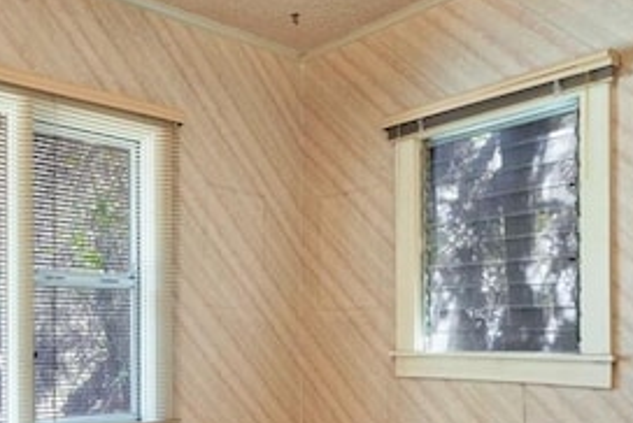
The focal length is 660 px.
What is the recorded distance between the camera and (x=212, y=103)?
3.19 meters

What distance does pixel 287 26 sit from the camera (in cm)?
334

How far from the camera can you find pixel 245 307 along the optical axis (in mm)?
3180

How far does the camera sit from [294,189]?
11.6 ft

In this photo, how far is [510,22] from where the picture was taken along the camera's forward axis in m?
2.97

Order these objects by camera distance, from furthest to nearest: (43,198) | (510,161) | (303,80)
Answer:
1. (303,80)
2. (510,161)
3. (43,198)

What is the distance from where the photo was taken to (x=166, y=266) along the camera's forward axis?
9.34 feet

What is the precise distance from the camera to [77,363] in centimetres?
253

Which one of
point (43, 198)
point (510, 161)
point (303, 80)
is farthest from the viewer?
point (303, 80)

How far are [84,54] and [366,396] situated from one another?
6.49ft

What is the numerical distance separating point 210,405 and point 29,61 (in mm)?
1677

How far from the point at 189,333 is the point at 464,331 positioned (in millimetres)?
1175

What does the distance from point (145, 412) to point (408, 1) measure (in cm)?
214

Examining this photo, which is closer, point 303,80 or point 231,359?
point 231,359

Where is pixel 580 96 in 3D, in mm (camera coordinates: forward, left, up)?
(2751, -904, 383)

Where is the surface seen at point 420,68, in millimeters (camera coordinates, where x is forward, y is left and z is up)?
(3212, -412, 602)

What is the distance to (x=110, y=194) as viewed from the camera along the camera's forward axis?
2755 millimetres

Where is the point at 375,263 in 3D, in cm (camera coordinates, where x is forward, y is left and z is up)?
(320, -25, -26)

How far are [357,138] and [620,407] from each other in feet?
5.28

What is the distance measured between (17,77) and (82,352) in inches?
43.6

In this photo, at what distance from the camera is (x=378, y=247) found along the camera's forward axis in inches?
126

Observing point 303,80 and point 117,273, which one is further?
point 303,80
